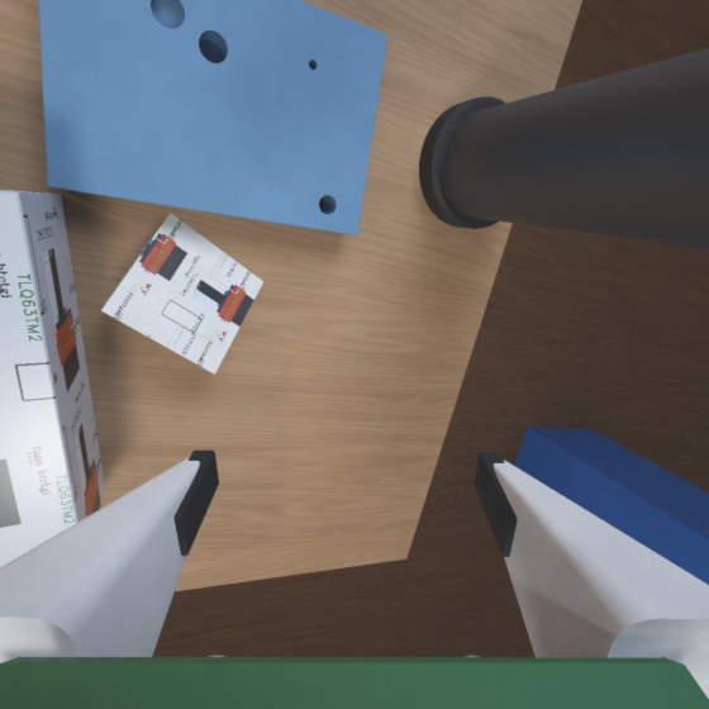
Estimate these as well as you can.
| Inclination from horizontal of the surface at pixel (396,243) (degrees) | 0 degrees |
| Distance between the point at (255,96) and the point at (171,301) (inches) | 5 inches |
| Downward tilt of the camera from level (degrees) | 60 degrees |
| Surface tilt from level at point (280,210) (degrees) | 0 degrees |
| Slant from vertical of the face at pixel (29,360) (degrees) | 90 degrees |
